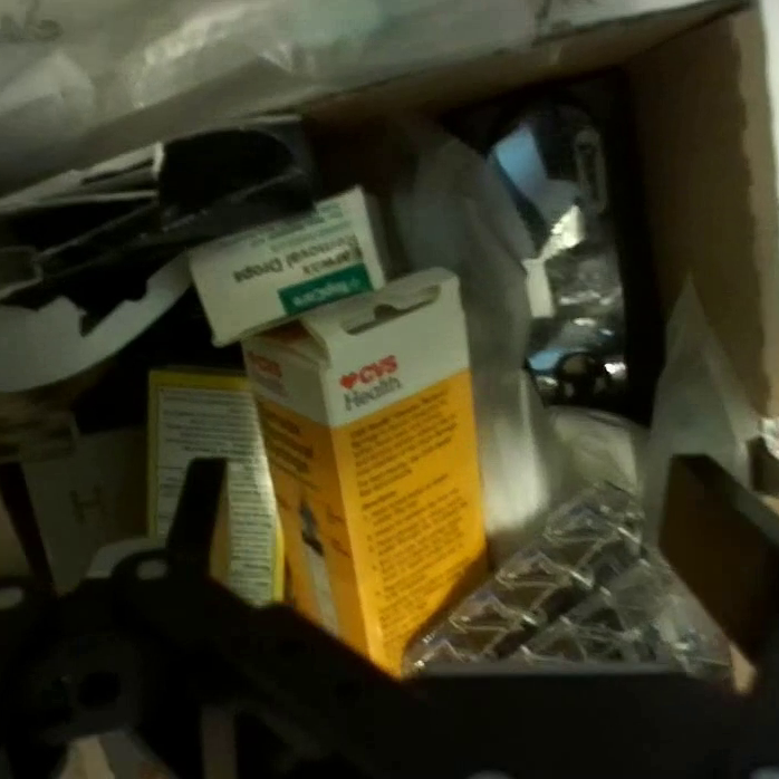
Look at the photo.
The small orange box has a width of 5.9 cm.
